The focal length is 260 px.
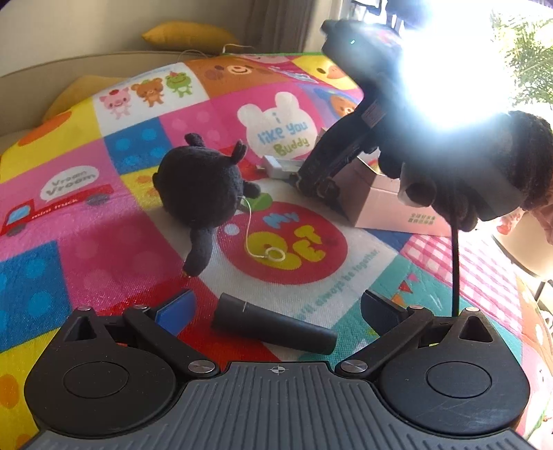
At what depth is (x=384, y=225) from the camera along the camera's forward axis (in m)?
0.291

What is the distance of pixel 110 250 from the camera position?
7.05 inches

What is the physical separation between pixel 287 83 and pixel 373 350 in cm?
52.1

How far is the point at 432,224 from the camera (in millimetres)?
306

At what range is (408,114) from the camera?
0.144 m

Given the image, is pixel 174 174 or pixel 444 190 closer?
pixel 444 190

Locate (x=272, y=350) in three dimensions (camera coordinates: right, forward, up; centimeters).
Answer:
(-0.3, 14.2, -7.3)

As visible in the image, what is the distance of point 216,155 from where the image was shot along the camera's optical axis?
0.206m

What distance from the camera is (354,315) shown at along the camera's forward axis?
18.1 centimetres

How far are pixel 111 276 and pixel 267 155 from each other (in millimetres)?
280

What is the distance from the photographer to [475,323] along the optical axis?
0.243 ft

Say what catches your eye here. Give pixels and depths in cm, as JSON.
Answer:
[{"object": "pink cardboard box", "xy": [397, 211], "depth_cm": 28.1}, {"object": "black cylinder", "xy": [275, 324], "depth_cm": 14.0}, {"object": "dark grey plush toy", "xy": [200, 189], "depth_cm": 19.5}, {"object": "play mat", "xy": [104, 225], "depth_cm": 20.0}]

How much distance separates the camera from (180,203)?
0.648 feet

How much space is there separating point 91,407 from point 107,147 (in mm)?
374

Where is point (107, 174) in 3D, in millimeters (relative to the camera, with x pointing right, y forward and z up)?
(-218, 276, 69)

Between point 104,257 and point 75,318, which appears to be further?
point 104,257

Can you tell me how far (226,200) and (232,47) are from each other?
80.4cm

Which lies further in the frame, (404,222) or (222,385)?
(404,222)
